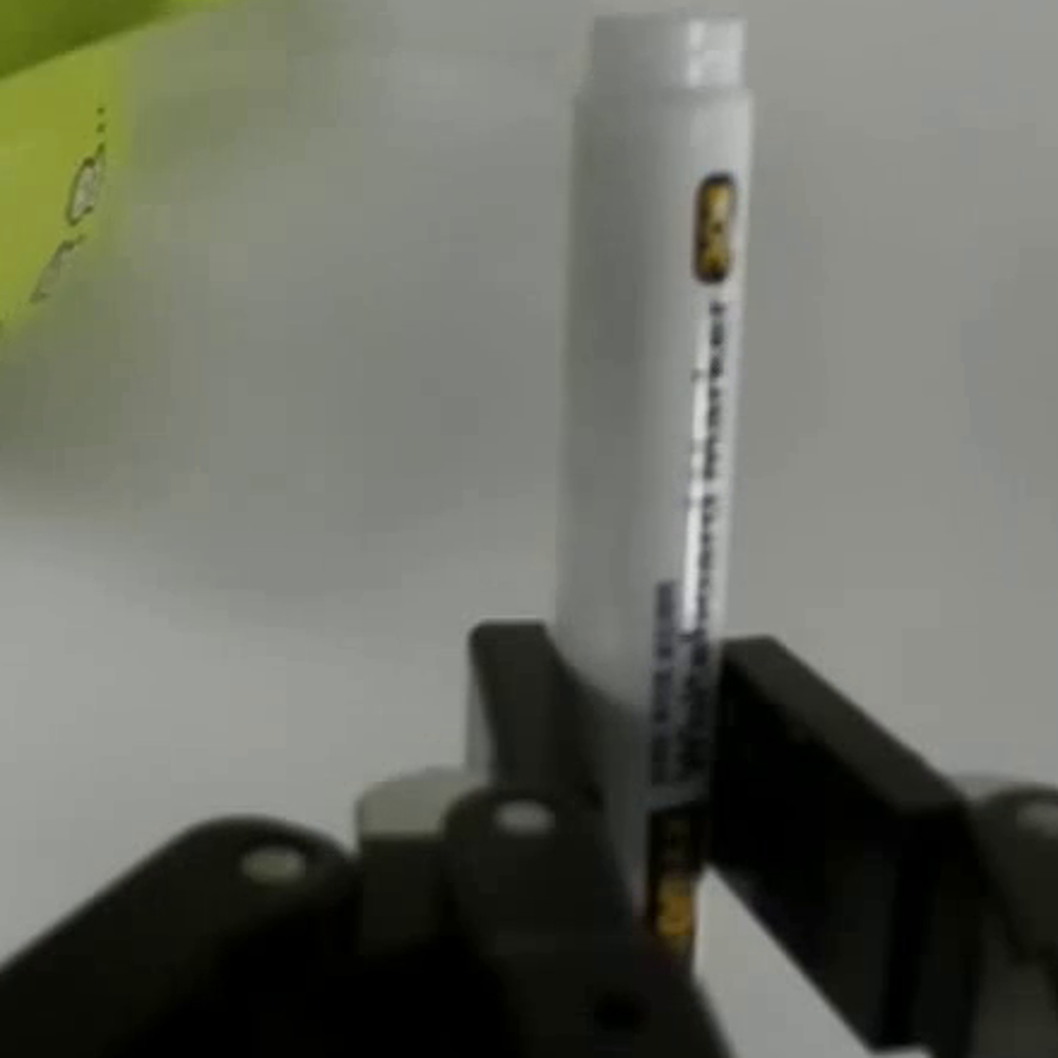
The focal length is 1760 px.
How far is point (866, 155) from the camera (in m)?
0.231
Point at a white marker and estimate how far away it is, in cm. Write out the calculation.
Pixel: (662, 138)
Edges: (562, 478), (730, 486)
Span in pixels = √((730 - 562)² + (486 - 478)²) = 168 px
Physical span ≈ 1.5 cm
Depth = focal length × physical span / span in pixels = 1760 × 1.5 / 168 = 15.7 cm
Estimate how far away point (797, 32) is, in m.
0.227
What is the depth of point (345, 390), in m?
0.259
